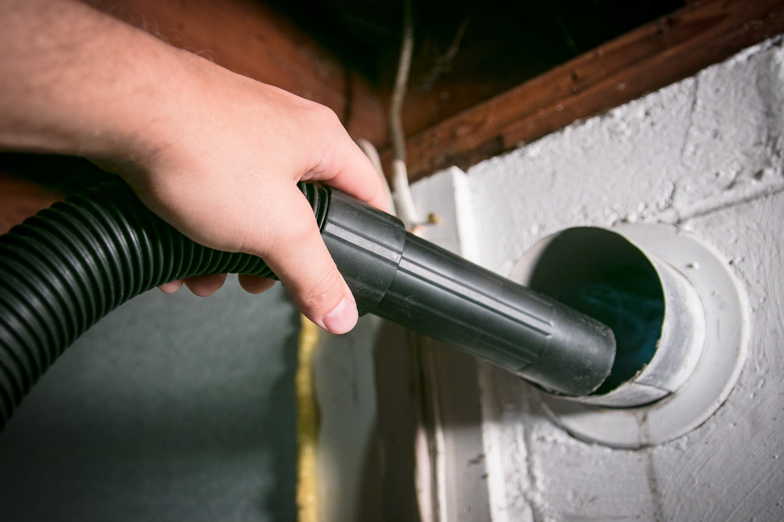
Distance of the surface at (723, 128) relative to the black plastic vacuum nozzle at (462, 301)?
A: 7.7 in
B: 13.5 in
A: 7.7 in
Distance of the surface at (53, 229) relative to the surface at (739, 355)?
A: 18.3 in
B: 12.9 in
B: 12.9 in
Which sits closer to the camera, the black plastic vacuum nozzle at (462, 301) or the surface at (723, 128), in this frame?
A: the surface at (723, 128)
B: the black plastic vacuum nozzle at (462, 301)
B: the black plastic vacuum nozzle at (462, 301)
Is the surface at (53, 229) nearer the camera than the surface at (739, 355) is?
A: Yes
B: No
A: Yes
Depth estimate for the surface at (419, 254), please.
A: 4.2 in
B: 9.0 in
B: 9.0 in
